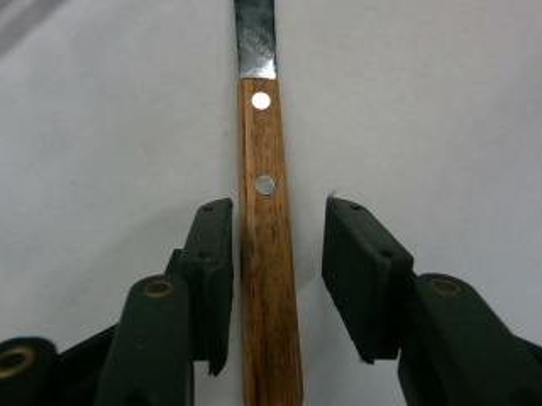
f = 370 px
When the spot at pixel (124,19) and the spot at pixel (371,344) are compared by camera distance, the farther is the spot at pixel (124,19).
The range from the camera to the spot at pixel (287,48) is five inches.
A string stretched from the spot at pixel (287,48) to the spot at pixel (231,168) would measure two inches.
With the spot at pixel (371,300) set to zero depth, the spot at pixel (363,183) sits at two inches.
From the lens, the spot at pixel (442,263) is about five inches away.
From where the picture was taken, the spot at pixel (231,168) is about five inches away.
